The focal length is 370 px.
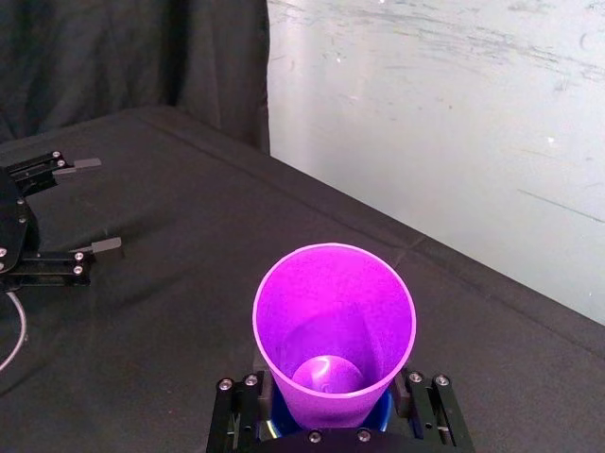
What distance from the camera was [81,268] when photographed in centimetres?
23.9

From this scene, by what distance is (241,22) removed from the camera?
672 mm

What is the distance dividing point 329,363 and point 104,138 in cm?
57.7

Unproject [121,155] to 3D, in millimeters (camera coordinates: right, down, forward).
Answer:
(-280, -117, 560)

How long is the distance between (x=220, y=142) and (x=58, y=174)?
0.34 metres

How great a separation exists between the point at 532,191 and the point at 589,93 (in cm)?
15.2

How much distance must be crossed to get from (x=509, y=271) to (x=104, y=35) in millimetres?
796

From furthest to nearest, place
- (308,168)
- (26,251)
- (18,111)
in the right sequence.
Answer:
(308,168), (18,111), (26,251)

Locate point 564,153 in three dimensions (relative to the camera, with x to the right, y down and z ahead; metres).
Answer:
(0.362, -0.111, 0.516)

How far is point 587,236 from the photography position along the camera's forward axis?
1.777ft

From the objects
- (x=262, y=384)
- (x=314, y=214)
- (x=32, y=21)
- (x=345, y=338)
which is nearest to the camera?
(x=262, y=384)

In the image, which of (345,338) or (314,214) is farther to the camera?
(314,214)

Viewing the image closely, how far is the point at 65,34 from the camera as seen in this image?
0.57m

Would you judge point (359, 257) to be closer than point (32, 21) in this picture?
Yes

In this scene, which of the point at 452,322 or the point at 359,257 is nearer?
the point at 359,257

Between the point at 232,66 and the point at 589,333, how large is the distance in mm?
697

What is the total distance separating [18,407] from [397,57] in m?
0.67

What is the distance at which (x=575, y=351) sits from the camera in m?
0.31

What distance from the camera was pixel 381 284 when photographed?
0.521 feet

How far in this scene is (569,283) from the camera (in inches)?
23.31

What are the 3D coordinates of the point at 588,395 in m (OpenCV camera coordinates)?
(0.214, 0.124, 0.280)

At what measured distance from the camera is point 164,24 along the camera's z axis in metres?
0.65

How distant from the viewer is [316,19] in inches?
28.23
